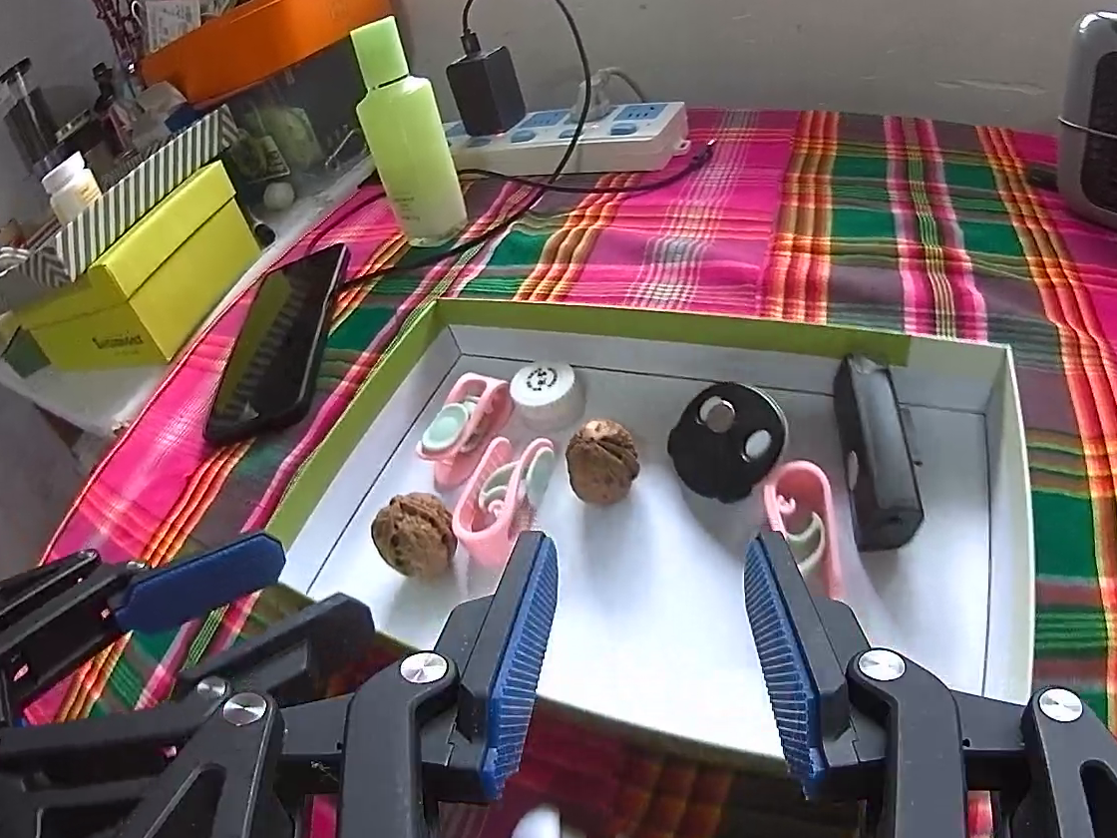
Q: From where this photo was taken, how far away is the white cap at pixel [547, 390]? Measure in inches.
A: The distance between the lens and the white cap at pixel [547, 390] is 9.3 in.
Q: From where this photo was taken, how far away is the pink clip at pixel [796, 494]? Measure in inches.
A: The distance between the lens and the pink clip at pixel [796, 494] is 7.5 in.
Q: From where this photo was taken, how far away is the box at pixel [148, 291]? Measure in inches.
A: The distance between the lens and the box at pixel [148, 291] is 13.3 in.
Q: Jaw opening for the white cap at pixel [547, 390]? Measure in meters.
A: To fit around the white cap at pixel [547, 390], the fingers should spread 0.027 m.
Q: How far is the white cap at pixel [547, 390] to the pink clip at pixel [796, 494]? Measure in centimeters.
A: The distance from the white cap at pixel [547, 390] to the pink clip at pixel [796, 494] is 10.2 cm.
